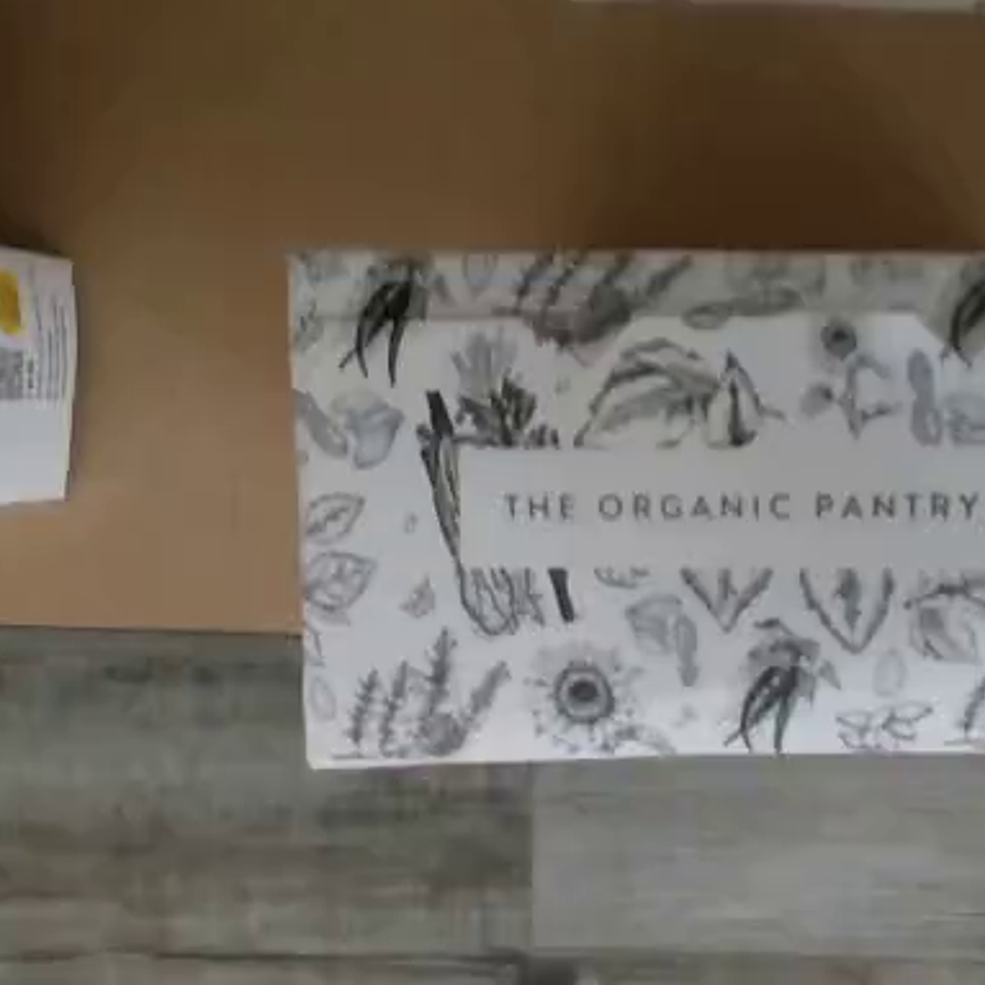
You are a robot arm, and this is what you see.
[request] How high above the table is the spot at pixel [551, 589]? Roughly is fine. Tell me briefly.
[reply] It's 7 inches up.
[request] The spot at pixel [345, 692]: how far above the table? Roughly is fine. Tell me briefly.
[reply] It's 7 inches up.
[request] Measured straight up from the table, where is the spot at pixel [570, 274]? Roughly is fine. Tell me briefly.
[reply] Its height is 7 inches.
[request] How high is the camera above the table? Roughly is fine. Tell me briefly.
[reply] The camera is at 15 inches.
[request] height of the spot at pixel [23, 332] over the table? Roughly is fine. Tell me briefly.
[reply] It's 1 inch up.
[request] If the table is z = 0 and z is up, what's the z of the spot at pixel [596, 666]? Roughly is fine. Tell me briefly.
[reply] It's 7 inches up.
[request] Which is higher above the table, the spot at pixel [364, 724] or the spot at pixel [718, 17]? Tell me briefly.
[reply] The spot at pixel [364, 724] is higher.
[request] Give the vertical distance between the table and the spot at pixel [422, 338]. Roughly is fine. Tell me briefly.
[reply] Its height is 7 inches.
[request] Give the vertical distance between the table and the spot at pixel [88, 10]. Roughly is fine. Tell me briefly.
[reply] Its height is 0 inches.
